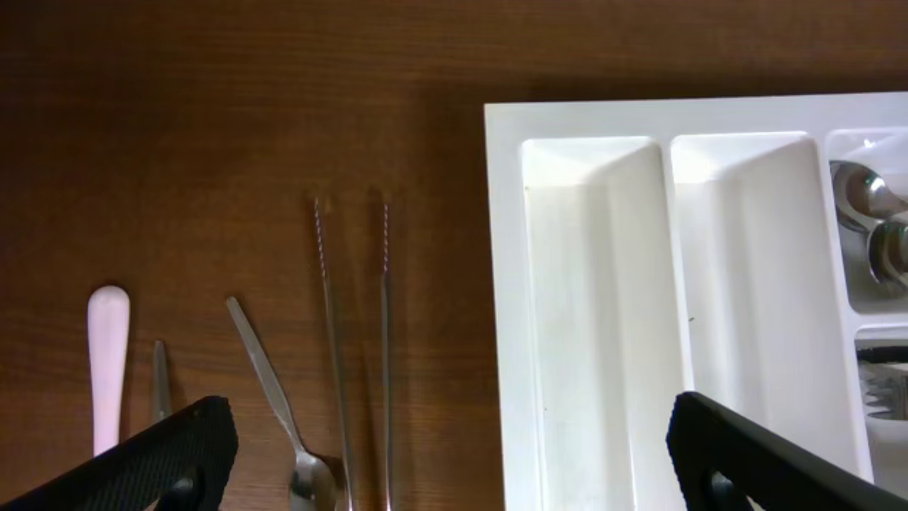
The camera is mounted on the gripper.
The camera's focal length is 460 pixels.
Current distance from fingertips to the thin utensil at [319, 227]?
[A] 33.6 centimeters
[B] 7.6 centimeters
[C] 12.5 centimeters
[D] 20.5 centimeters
D
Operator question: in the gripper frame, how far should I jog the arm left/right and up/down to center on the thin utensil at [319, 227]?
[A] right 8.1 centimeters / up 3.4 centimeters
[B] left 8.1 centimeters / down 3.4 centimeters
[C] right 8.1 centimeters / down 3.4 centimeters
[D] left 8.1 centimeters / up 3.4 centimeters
B
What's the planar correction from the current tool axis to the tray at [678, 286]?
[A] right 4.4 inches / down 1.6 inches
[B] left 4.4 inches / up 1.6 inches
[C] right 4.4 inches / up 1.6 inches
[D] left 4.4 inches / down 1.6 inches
A
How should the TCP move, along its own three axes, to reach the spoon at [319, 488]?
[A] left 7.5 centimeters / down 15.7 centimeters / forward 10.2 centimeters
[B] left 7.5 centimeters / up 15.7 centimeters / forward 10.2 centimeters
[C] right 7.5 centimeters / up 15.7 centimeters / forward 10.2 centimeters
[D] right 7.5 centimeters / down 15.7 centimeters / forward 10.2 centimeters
A
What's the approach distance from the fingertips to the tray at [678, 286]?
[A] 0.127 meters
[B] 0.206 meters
A
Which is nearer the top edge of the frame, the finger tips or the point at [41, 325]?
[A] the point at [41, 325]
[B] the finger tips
A
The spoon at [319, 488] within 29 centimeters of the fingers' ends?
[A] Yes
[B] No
A
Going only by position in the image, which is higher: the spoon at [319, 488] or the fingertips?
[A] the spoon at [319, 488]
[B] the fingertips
B
